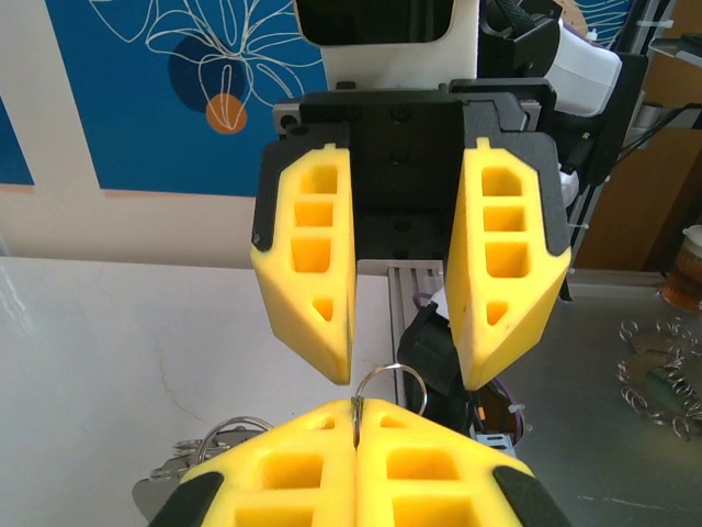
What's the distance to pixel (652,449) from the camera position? 49.0 cm
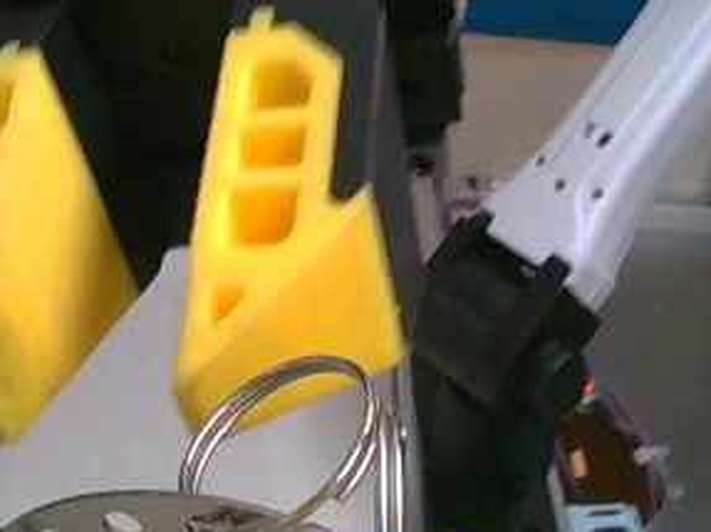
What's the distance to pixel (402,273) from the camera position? 15.2 cm
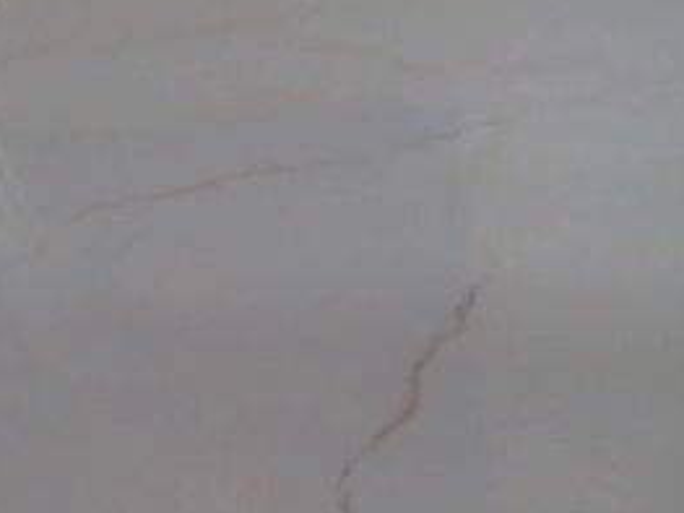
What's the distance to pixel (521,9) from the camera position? 35.7 cm
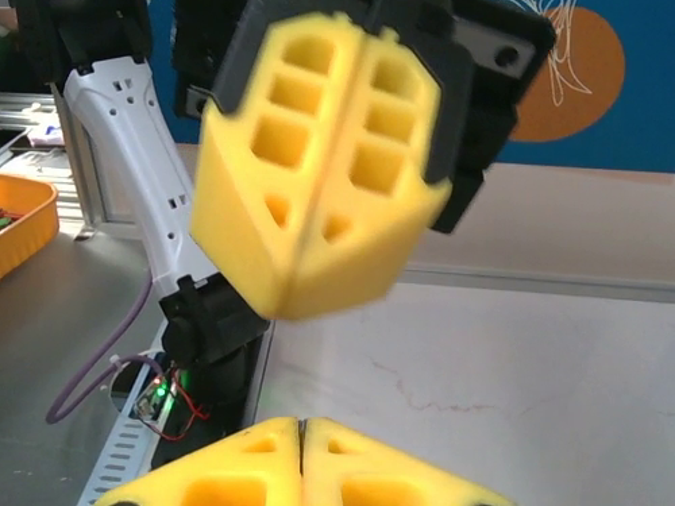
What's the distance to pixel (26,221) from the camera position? 64.2 cm
